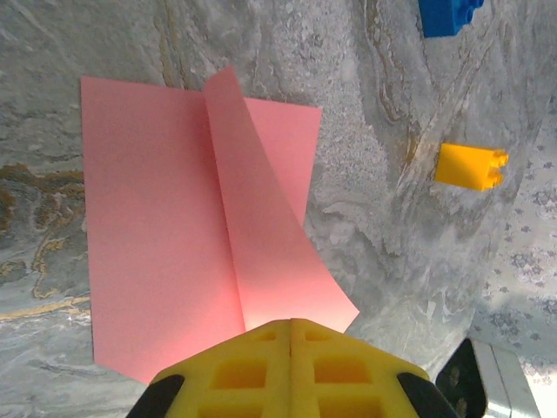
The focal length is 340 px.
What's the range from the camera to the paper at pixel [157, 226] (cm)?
Close to 12.2 centimetres.
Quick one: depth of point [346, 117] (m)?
Maybe 0.182 metres.
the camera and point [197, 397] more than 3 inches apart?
no
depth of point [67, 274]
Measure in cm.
I'd estimate 10.7 centimetres.
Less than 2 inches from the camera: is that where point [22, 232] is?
no
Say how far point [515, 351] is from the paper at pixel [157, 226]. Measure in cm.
Looks like 71.1 centimetres.
